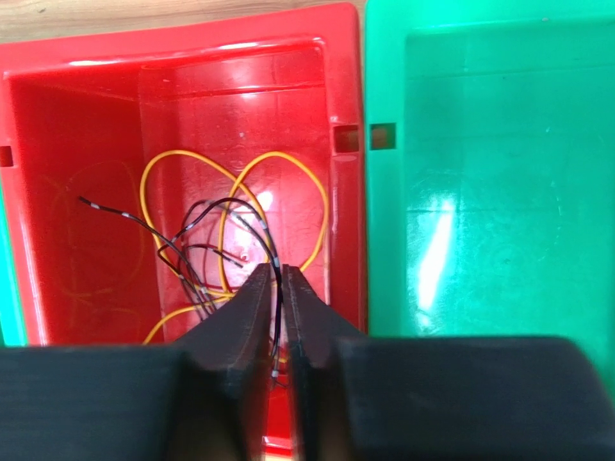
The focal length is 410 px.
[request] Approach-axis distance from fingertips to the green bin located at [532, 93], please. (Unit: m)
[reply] 0.067
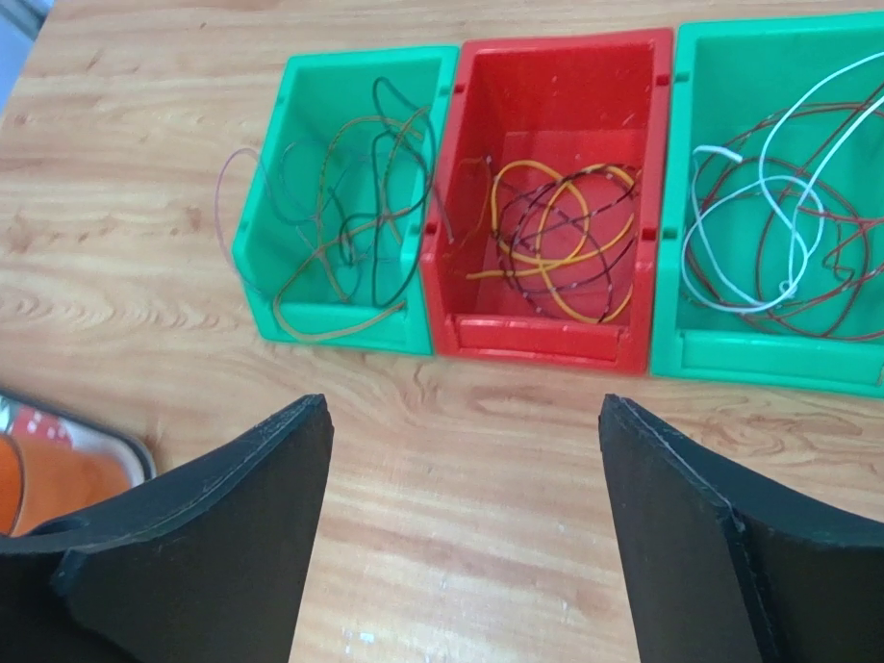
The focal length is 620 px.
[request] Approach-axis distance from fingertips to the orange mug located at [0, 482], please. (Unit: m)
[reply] 0.091
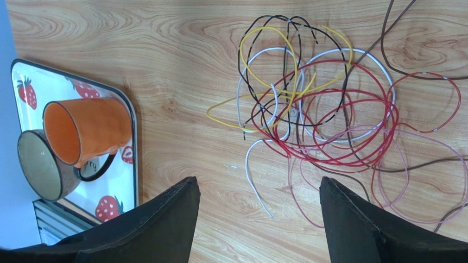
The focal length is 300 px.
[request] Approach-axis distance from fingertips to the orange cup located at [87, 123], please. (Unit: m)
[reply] 0.195
